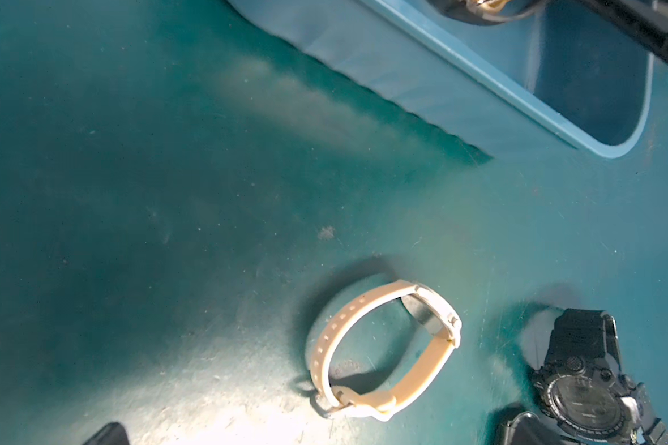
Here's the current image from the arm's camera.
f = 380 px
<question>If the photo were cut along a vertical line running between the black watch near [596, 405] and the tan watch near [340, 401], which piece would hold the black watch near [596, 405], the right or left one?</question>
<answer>right</answer>
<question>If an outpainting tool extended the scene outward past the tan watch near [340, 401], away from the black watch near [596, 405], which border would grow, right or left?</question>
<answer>left</answer>
